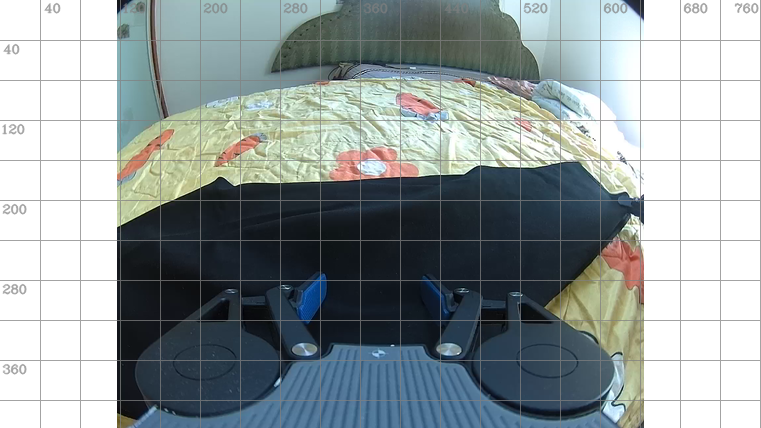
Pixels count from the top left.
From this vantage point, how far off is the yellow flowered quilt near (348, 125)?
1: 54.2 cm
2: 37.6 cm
2
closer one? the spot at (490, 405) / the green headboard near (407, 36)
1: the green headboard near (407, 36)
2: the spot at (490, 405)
2
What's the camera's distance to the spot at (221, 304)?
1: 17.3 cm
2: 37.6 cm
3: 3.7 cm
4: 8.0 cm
4
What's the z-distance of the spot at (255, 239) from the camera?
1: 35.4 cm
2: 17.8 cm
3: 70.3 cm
2
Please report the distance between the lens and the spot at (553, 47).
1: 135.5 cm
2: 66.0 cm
1
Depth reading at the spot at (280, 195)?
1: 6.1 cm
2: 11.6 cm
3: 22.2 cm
3
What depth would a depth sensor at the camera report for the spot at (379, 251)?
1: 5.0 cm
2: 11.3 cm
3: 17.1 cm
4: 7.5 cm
3
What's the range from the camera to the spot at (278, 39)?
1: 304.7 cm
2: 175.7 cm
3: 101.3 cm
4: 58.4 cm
3
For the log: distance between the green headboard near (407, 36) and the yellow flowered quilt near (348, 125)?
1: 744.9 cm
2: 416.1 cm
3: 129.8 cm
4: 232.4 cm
3
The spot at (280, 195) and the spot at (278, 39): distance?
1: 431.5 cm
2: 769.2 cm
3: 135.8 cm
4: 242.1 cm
3
